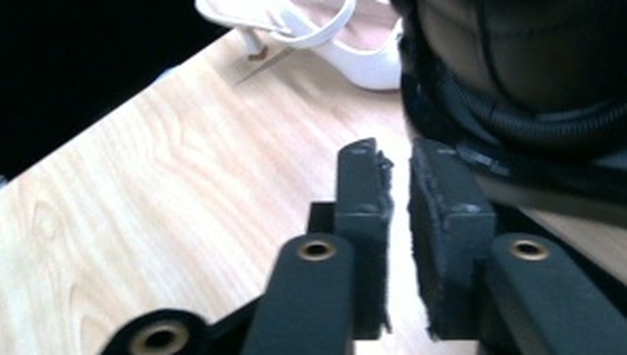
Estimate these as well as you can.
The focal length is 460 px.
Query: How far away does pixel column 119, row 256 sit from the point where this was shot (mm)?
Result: Around 341 mm.
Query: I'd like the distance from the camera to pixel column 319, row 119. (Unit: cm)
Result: That's 35.5 cm.
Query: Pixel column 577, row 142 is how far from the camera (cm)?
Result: Roughly 14.6 cm.
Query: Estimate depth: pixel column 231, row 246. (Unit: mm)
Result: Around 317 mm.
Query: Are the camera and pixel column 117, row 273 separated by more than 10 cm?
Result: Yes.
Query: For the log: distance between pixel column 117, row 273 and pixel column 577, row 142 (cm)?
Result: They're about 30.1 cm apart.
